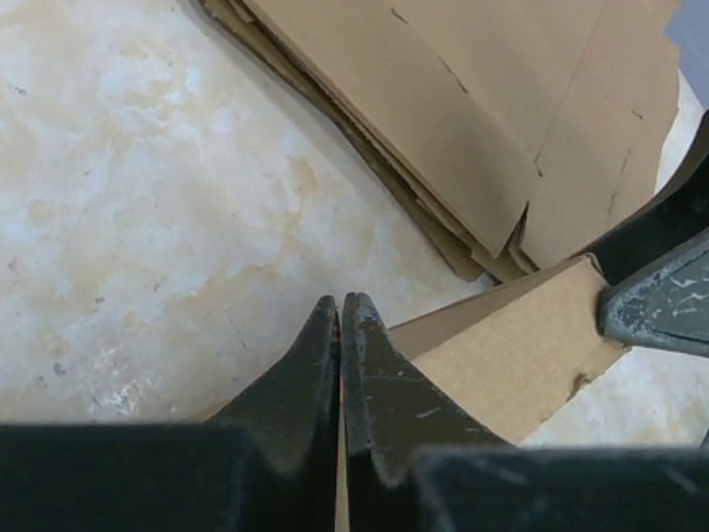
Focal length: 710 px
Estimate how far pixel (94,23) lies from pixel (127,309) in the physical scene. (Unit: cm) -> 12.0 cm
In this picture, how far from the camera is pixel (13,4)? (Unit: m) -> 0.265 m
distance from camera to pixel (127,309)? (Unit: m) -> 0.262 m
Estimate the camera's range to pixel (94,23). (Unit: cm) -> 28.4 cm
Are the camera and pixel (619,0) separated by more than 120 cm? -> no
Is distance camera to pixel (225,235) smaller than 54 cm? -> yes
